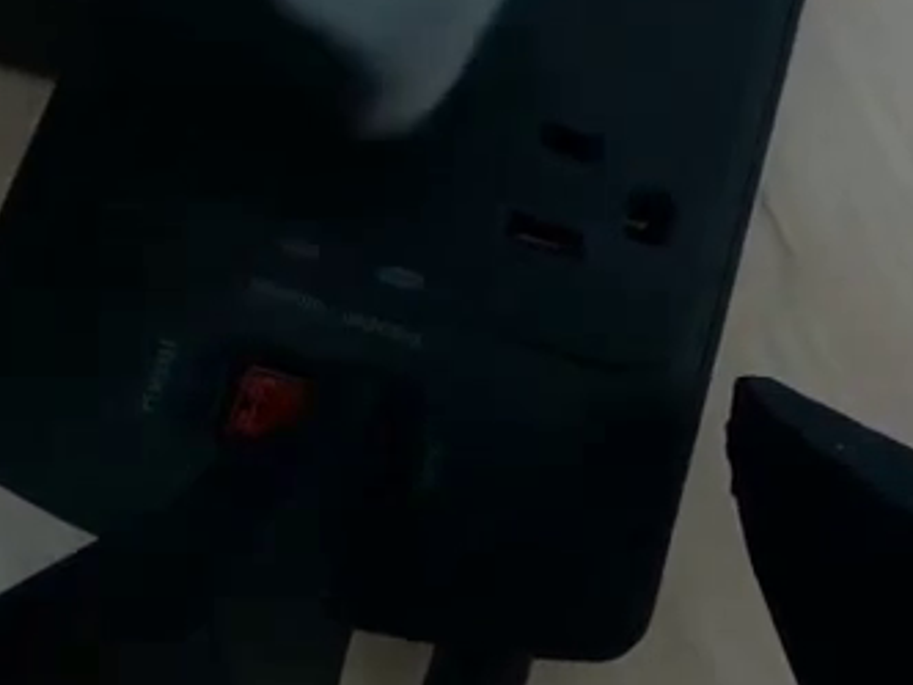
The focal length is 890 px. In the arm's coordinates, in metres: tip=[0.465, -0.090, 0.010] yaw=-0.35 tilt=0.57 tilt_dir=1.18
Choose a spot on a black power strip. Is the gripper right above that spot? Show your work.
Black power strip: at (479, 312)
Where the gripper would land: (547, 410)
Offset right in the image ≈ -0.009 m
Offset up in the image ≈ 0.010 m
Image right, in the arm's axes = (cos(yaw), sin(yaw)) = (cos(-0.35), sin(-0.35)) = (0.939, -0.343)
Image up, in the arm's axes = (-sin(yaw), cos(yaw)) = (0.343, 0.939)
Move = offset right * image right + offset up * image up = -0.009 * (0.939, -0.343) + 0.010 * (0.343, 0.939) = (-0.005, 0.012) m
Goal = tip + move = (0.465, -0.090) + (-0.005, 0.012) = (0.460, -0.078) m
Distance to move = sqrt((-0.005)^2 + 0.012^2) = 0.013 m
Lined up (within 0.02 m)? 0.013 < 0.02, so yes
